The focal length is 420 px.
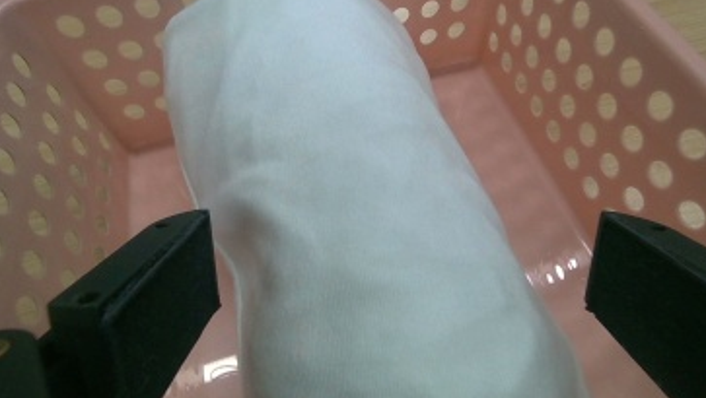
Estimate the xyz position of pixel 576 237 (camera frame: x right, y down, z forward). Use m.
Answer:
(0.095, 0.017, 0.176)

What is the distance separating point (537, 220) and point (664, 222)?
0.054m

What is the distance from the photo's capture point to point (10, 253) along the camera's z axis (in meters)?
0.127

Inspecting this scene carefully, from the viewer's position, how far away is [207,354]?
17.0 cm

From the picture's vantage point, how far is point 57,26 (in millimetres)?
166

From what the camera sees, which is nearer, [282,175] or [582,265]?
[282,175]

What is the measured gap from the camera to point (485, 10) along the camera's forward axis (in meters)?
0.206

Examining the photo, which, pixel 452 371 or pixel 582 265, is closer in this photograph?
pixel 452 371

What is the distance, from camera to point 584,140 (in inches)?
6.30

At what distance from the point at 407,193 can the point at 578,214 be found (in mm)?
111

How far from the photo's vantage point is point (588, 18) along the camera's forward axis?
143 millimetres

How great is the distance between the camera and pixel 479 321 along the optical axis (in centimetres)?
8.6

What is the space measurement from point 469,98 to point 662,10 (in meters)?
0.139

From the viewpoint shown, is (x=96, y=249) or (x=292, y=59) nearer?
(x=292, y=59)

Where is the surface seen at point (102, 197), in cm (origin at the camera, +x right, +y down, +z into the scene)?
(-10.7, -0.1, 18.3)

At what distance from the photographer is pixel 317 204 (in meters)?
0.096

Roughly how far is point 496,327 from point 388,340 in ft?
0.074

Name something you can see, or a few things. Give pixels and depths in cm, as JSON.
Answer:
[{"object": "white cloth roll", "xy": [362, 224], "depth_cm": 9.8}]
